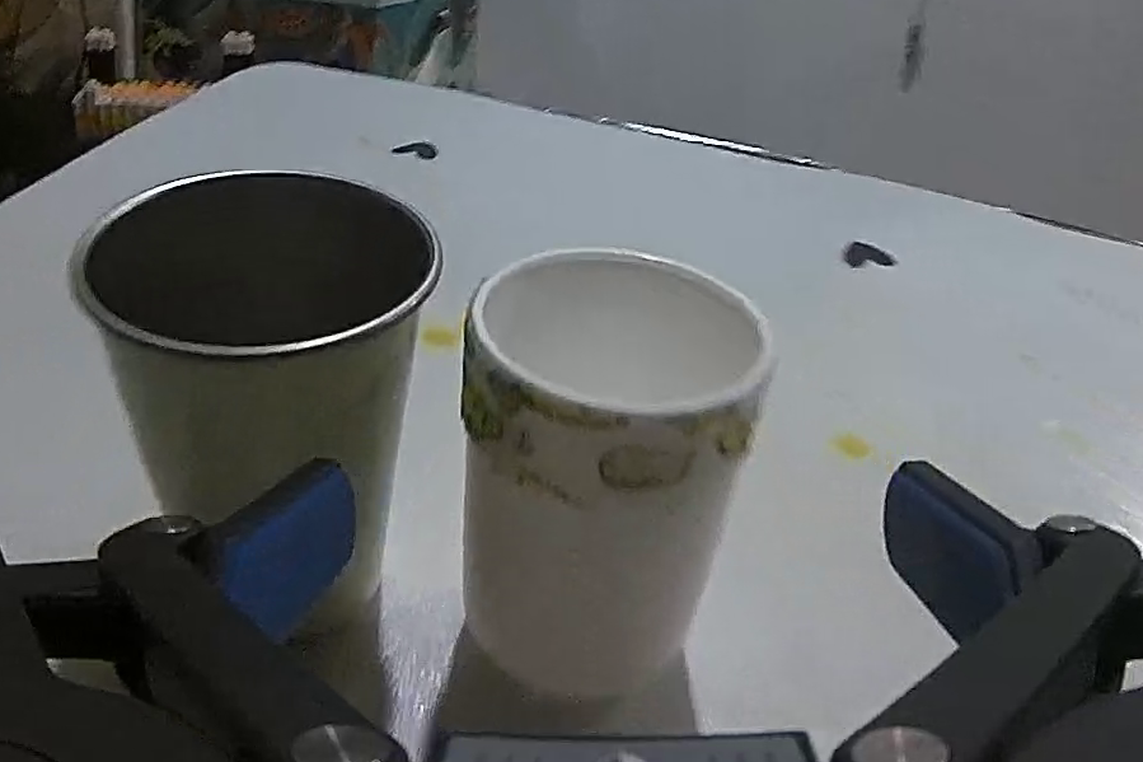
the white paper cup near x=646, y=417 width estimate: 56 millimeters.
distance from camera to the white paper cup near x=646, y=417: 170 millimeters.
